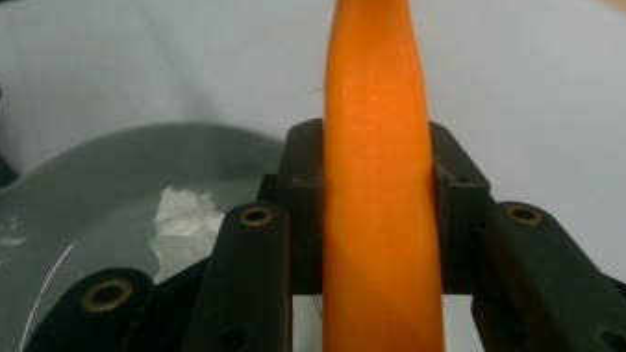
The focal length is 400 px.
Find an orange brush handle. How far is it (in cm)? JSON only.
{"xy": [382, 276], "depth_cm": 7.4}
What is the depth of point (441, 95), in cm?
25.8
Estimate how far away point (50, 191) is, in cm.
21.1
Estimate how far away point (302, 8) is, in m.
0.32
